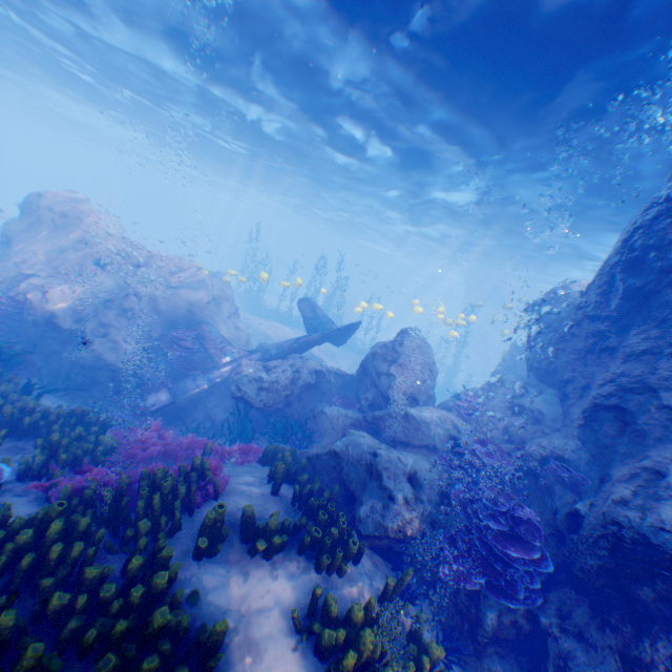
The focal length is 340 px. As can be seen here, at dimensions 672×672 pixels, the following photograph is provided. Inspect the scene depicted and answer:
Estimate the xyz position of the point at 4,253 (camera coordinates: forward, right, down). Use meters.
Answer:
(16.52, -16.28, -4.05)

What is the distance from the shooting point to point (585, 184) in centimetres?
1370

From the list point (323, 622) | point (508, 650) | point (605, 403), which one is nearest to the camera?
point (323, 622)

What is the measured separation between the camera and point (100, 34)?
15102 mm

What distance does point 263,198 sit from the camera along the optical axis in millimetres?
46875

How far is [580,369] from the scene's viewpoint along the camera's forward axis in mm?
9047

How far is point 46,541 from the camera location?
3.67 metres

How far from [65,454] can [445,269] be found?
183ft

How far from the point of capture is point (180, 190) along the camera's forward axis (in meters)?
76.5

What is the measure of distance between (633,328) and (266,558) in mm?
8752

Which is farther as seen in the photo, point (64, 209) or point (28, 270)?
point (64, 209)

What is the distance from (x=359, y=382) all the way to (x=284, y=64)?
12.3m

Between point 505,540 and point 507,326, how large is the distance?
3901cm

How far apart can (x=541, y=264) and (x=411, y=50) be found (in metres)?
25.5

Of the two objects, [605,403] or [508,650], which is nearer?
[508,650]

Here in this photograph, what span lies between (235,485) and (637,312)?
9.51 m

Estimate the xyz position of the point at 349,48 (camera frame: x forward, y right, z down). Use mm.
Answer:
(10484, 410, -8961)

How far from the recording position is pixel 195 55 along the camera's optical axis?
14.1 m

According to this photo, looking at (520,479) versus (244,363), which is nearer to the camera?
(520,479)

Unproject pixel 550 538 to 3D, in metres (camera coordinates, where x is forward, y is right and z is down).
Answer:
(6.26, 4.00, 3.76)

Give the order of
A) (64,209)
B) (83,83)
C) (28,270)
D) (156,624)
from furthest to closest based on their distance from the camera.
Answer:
(83,83) > (64,209) > (28,270) > (156,624)

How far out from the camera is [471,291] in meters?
41.2

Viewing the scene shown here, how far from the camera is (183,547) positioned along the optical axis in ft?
15.8
